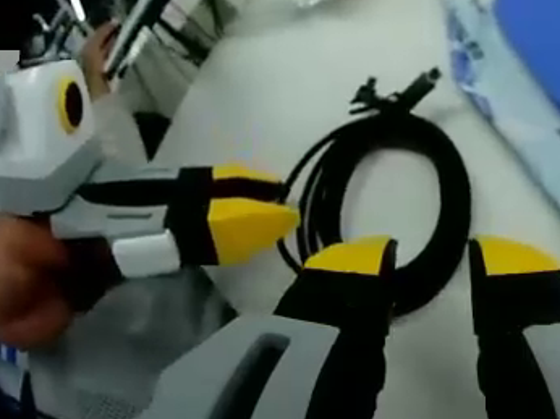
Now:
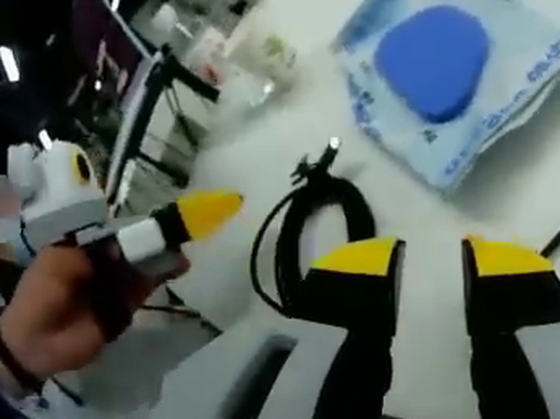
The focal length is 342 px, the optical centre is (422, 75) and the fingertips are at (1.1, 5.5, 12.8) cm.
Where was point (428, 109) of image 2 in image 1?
out of view
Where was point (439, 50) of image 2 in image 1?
out of view
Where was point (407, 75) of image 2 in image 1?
[541, 42]
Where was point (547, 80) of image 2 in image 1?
out of view
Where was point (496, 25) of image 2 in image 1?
out of view
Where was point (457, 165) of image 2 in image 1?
out of view
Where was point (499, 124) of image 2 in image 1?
out of view
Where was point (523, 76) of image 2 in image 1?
out of view
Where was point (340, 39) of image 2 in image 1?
out of view
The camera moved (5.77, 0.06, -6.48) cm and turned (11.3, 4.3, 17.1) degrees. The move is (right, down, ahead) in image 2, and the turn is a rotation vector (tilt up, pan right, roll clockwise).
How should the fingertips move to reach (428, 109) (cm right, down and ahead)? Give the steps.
Match in image 1: out of view, so can't triangulate
Depth: about 20.5 cm
Right of the camera = (x - centre x) * depth / focal length = (428 - 422) * 20.5 / 342 = 0.4 cm
Down from the camera = (y - centre y) * depth / focal length = (109 - 75) * 20.5 / 342 = 2.0 cm
From the fingertips = (right, down, depth) - fingertips = (0.4, 2.0, 20.5) - (1.1, 5.5, 12.8) = (-0.7, -3.5, 7.7) cm
If I closed now, would that point be between the fingertips? no
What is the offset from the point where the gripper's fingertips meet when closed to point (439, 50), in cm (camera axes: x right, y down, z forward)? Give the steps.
Match in image 1: out of view, so can't triangulate
Depth: about 22.8 cm
Right of the camera = (x - centre x) * depth / focal length = (439 - 422) * 22.8 / 342 = 1.1 cm
Down from the camera = (y - centre y) * depth / focal length = (50 - 75) * 22.8 / 342 = -1.7 cm
From the fingertips = (right, down, depth) - fingertips = (1.1, -1.7, 22.8) - (1.1, 5.5, 12.8) = (0.0, -7.2, 10.0) cm
If I closed now, would that point be between the fingertips? no
